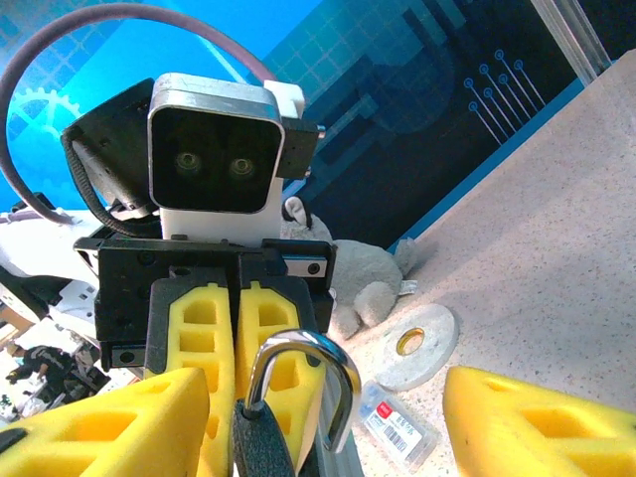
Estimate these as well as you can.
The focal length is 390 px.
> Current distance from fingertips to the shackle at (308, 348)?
I estimate 13 mm.
